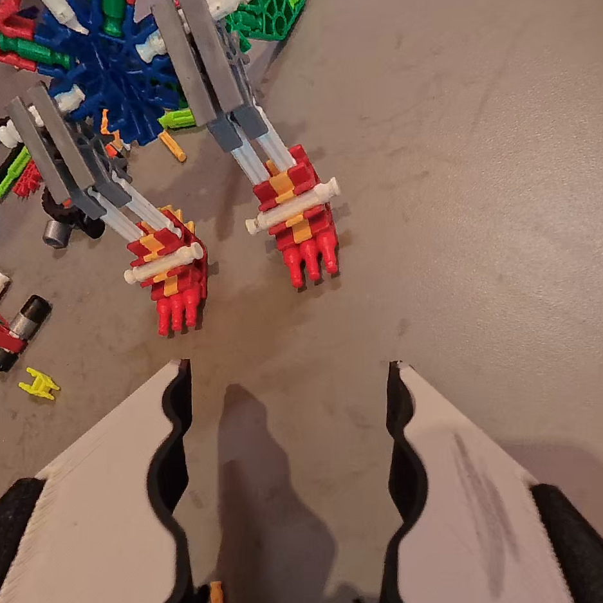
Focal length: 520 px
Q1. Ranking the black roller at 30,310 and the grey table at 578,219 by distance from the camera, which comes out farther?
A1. The black roller

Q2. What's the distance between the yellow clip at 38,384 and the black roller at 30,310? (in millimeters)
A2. About 38 millimeters

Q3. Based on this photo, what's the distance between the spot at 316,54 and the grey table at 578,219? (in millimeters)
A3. About 132 millimeters

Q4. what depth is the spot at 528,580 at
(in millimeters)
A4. About 67 millimeters

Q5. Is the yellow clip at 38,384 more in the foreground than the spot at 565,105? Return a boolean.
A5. False

